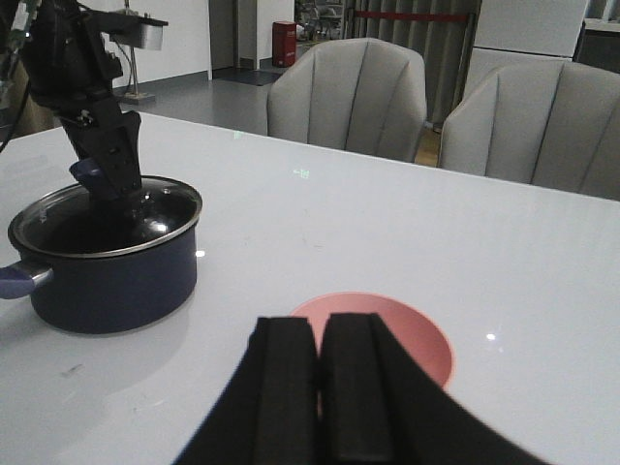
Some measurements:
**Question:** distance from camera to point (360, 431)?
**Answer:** Depth: 3.0 inches.

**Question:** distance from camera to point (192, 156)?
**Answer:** Depth: 35.4 inches.

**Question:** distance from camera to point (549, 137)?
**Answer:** Depth: 47.9 inches.

